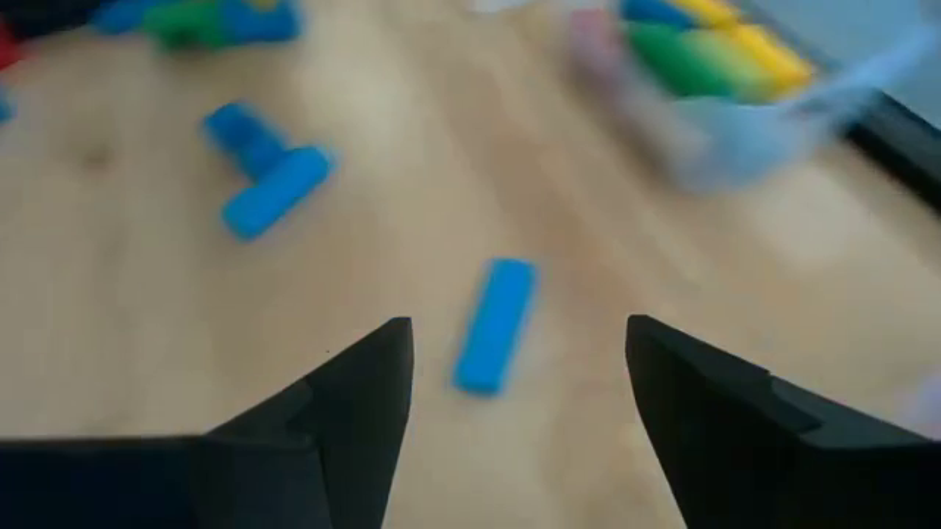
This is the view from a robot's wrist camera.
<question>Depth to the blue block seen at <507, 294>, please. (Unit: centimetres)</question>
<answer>26.6 cm</answer>
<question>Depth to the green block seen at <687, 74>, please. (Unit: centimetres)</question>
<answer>29.0 cm</answer>
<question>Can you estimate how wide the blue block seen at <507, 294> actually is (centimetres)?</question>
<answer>2.6 cm</answer>
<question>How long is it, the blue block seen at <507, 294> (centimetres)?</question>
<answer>7.8 cm</answer>
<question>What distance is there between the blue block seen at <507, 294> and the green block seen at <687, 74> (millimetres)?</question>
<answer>175 mm</answer>
